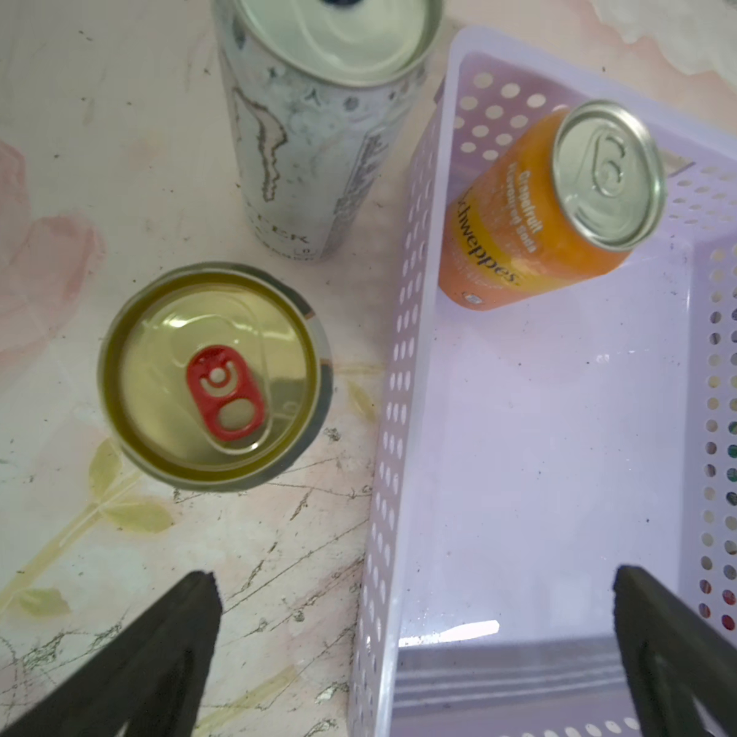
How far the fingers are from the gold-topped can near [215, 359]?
About 3.0 inches.
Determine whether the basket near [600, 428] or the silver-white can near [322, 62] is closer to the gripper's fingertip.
The silver-white can.
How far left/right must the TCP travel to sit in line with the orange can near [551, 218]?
2.0 inches to the right.
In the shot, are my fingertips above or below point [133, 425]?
Below.
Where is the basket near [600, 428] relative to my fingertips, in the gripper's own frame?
5.1 inches to the right, then 3.3 inches down, then 6.9 inches forward.
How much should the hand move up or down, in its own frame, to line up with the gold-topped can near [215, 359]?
1.5 inches up.
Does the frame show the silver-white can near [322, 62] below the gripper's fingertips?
No.
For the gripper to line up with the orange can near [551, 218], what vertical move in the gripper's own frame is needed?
2.4 inches up.
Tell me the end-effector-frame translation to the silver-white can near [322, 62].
0.8 inches to the left, then 4.0 inches up, then 2.1 inches forward.
